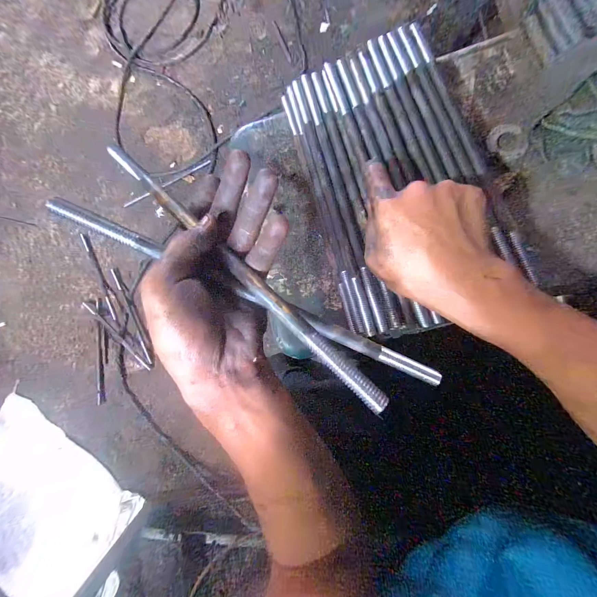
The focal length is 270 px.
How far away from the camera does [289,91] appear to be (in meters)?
0.321

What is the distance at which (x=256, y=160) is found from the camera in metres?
0.340

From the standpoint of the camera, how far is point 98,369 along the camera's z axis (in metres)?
0.774

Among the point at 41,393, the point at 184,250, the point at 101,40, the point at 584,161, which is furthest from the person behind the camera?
the point at 101,40

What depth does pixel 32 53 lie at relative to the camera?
3.195 feet

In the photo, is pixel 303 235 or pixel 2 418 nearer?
pixel 303 235

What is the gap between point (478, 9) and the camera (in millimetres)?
631

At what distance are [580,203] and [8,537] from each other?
1.528 meters

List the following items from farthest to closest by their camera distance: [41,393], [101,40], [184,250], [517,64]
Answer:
[101,40]
[41,393]
[517,64]
[184,250]

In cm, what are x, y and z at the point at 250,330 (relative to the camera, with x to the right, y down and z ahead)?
(-3.3, 2.2, 18.1)

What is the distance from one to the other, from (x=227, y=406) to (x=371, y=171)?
0.216m

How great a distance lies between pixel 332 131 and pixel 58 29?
1.387 metres

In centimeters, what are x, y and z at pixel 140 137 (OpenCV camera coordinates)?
(-50.2, -51.3, 84.4)

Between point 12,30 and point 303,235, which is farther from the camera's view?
point 12,30

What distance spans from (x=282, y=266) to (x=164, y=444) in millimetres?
694

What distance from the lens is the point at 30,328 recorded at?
838 mm

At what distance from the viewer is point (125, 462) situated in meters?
0.725

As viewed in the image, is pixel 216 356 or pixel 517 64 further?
pixel 517 64

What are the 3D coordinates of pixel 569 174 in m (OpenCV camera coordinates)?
(0.288, -0.132, 0.282)

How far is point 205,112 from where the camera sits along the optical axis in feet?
2.665

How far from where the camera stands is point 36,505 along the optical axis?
2.797 feet

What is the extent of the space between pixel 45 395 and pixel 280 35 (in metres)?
1.290

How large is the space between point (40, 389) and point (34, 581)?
2.023 ft
